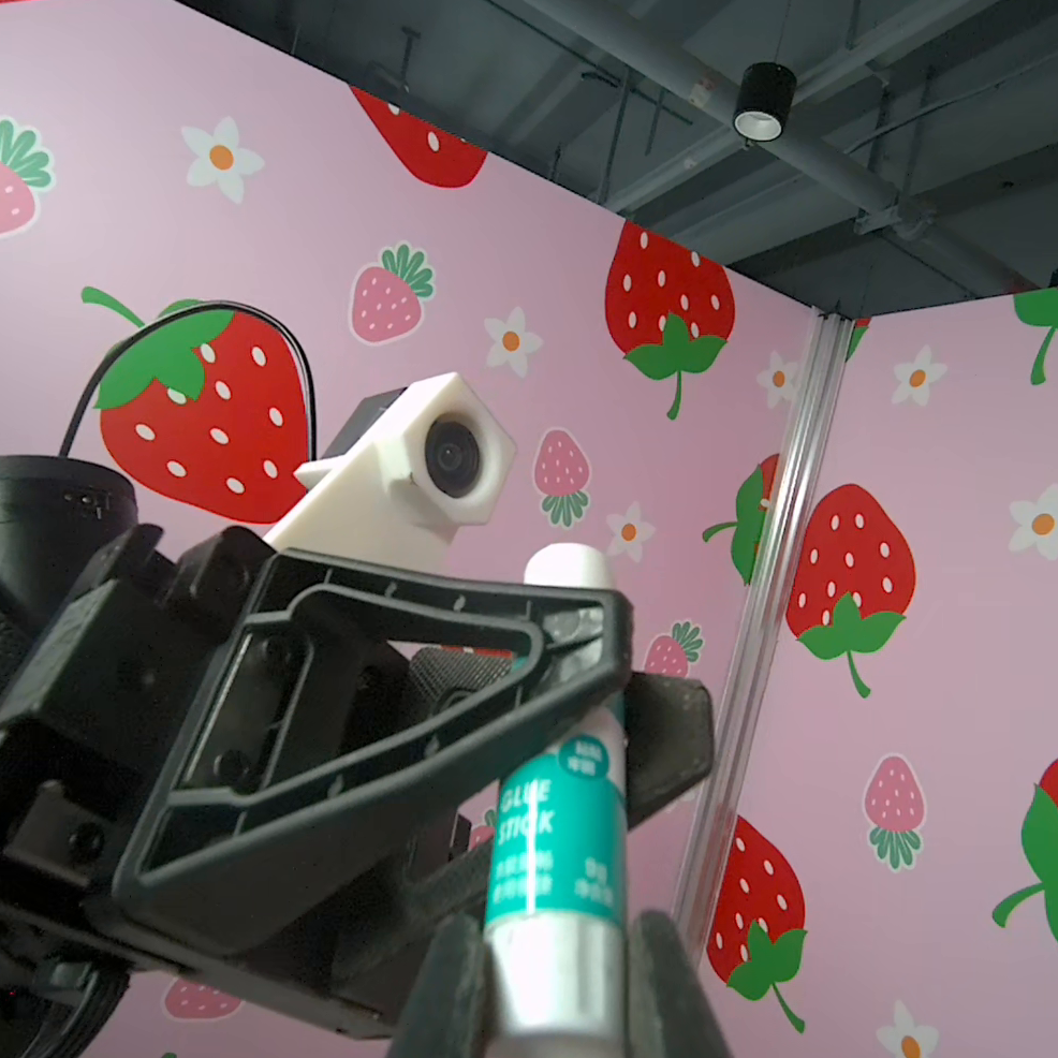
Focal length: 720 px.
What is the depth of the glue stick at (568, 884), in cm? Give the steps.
Physical size ~ 1.7 cm
Edges: (490, 883), (624, 885)
Size in the image = sqrt((624 - 490)**2 + (885 - 883)**2) = 134 px
Depth = focal length * physical size / size in the image = 720 * 1.7 / 134 = 9.1 cm
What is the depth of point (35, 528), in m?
0.198
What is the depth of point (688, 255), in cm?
76.9
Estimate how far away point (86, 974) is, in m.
0.139
